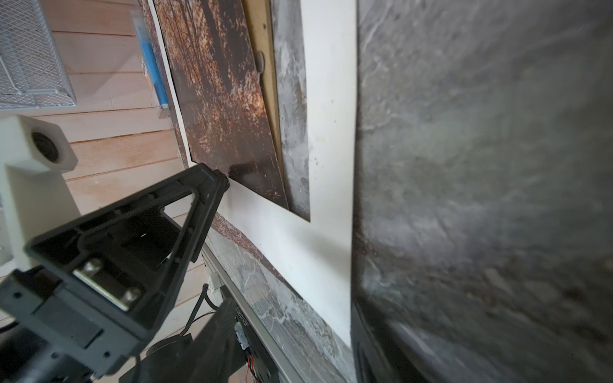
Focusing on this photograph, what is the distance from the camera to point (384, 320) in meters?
0.085

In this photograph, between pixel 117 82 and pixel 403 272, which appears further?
pixel 117 82

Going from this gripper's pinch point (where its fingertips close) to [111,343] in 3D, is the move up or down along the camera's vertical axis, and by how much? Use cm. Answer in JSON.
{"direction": "down", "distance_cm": 1.8}

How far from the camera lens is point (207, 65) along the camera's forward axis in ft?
0.517

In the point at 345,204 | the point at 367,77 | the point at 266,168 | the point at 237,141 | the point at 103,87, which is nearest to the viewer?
the point at 367,77

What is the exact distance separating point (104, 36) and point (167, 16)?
364 millimetres

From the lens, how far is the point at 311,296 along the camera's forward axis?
0.423 feet

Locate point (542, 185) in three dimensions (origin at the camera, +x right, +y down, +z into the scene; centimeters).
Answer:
(4.8, 0.0, 4.1)

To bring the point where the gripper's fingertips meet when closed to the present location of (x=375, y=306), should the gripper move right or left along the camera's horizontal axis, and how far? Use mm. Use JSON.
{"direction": "right", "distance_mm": 35}

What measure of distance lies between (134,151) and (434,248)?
0.588 m

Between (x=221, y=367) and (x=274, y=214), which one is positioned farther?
(x=274, y=214)

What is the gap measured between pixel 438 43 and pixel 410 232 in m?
0.047

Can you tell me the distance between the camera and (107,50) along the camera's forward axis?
1.437 feet

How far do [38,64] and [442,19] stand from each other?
50.7 centimetres

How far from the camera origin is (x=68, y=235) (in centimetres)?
9.7

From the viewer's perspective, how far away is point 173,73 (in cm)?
25.9

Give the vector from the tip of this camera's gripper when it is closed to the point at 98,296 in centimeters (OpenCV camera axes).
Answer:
(-8.5, -0.5, 0.1)

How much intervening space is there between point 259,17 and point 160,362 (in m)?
0.348

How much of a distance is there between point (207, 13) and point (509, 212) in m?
0.170

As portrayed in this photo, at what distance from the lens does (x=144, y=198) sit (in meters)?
0.113

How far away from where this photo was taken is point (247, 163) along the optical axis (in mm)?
148

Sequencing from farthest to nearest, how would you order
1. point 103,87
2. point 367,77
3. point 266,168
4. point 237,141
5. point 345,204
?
point 103,87 → point 237,141 → point 266,168 → point 345,204 → point 367,77

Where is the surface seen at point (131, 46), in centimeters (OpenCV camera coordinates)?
(-34.2, -28.5, 45.9)

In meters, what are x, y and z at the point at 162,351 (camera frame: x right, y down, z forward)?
(-0.163, 0.194, 0.270)

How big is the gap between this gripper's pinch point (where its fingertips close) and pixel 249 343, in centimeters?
25.5

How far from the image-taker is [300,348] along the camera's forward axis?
168mm

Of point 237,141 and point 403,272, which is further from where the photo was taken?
point 237,141
